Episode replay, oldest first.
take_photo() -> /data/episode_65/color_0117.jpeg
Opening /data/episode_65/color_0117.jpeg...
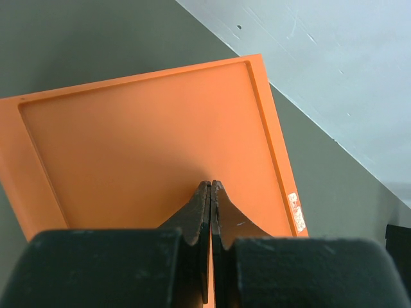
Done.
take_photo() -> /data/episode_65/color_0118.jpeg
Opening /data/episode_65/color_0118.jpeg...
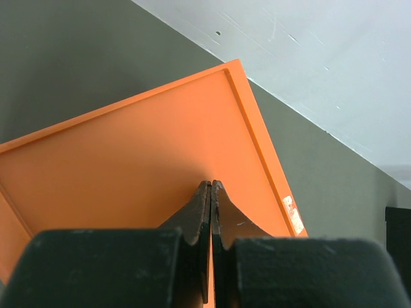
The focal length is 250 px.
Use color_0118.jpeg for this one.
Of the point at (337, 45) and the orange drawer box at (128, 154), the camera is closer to the orange drawer box at (128, 154).
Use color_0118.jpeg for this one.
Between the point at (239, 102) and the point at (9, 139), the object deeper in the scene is the point at (9, 139).
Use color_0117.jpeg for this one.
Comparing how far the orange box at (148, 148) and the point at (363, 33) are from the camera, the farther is the point at (363, 33).
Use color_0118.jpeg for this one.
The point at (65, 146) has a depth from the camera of 12 cm.
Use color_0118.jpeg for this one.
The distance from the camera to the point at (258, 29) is 27 cm.
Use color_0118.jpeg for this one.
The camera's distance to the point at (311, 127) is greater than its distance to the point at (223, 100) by 27 cm.
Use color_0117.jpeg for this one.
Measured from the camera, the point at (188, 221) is 9 cm away.
